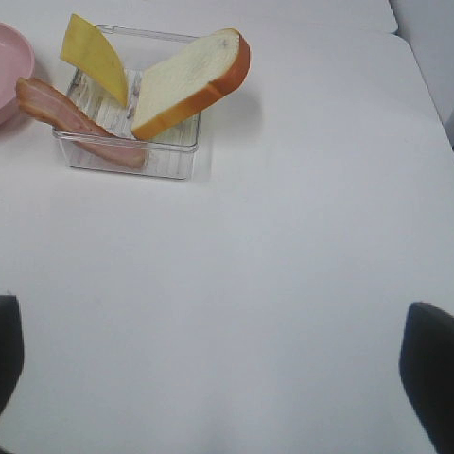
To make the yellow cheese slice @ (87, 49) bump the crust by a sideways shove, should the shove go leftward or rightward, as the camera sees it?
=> rightward
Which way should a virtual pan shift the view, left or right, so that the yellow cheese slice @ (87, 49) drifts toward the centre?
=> left
